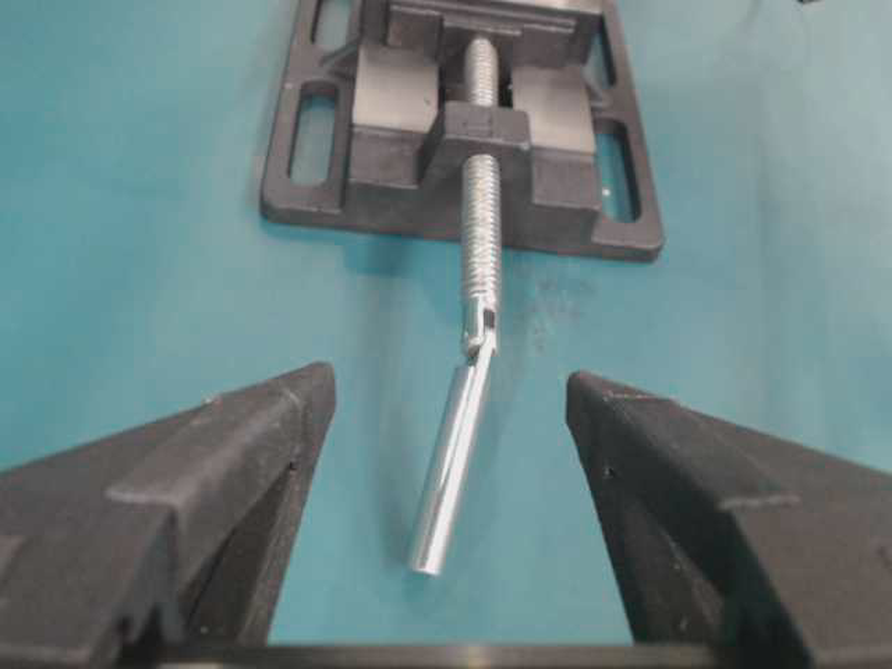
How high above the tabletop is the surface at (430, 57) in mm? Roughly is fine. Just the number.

29

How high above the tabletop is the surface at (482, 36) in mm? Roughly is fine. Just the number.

44

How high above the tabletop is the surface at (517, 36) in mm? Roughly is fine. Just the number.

46

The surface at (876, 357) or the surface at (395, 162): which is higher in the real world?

surface at (395, 162)

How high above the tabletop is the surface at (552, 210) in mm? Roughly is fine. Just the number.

25

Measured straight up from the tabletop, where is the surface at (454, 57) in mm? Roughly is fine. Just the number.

32

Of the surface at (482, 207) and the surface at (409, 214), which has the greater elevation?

surface at (482, 207)

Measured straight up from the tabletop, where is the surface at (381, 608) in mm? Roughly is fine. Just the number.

0

